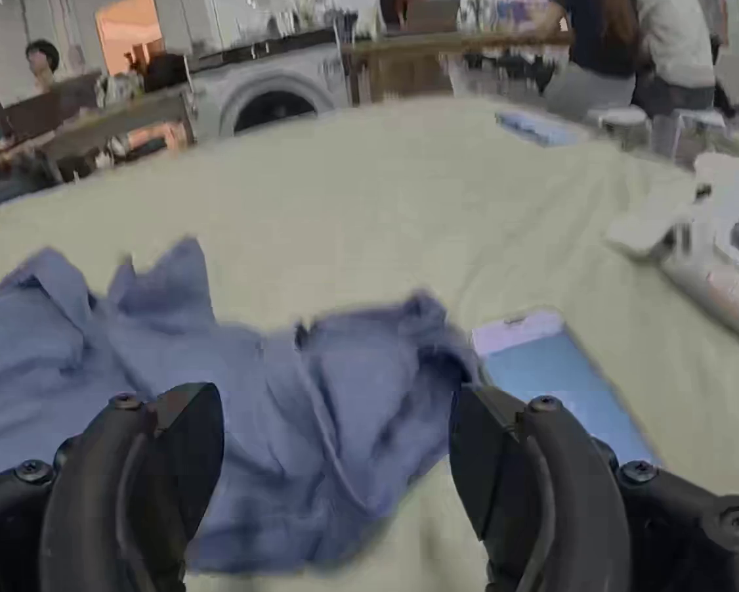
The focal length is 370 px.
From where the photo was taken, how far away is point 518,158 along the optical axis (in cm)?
50.6

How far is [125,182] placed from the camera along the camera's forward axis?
2.404 ft

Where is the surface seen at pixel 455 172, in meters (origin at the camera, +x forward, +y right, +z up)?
(0.490, 0.122, 0.167)

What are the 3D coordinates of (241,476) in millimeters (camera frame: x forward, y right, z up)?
(169, -61, -93)

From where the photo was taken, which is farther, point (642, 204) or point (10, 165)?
point (10, 165)

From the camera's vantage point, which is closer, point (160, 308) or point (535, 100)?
point (160, 308)

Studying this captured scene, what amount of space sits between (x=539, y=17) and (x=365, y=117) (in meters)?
0.998

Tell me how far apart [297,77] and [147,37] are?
5569mm

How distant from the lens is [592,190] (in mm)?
398

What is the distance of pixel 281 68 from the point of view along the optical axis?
1.142m

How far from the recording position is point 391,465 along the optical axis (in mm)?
178

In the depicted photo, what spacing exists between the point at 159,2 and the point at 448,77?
547.0cm

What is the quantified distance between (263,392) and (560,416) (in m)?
0.165

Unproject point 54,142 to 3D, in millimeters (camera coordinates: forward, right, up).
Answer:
(1087, -1325, 579)

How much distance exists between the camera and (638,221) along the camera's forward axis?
30.8cm

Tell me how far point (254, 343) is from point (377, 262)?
0.141 m

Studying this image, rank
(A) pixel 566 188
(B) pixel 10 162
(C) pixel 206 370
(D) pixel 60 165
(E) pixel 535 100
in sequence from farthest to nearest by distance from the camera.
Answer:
(E) pixel 535 100, (D) pixel 60 165, (B) pixel 10 162, (A) pixel 566 188, (C) pixel 206 370

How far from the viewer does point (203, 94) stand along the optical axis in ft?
3.739

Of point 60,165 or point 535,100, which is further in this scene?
point 535,100

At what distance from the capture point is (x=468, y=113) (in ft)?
2.508

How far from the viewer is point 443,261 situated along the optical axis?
1.081ft

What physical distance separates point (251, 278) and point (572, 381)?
28.3 centimetres

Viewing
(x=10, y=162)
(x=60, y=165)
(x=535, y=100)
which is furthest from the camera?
(x=535, y=100)
